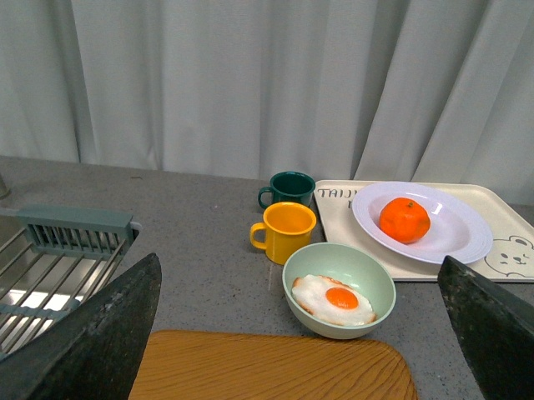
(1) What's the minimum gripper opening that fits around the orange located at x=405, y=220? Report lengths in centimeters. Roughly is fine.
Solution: about 8 centimeters
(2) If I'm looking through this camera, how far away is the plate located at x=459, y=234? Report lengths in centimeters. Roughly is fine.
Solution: about 58 centimeters
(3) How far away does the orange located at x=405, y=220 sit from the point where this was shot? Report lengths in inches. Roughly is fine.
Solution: about 21 inches
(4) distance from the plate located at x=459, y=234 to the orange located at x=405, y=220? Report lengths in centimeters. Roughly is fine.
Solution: about 13 centimeters
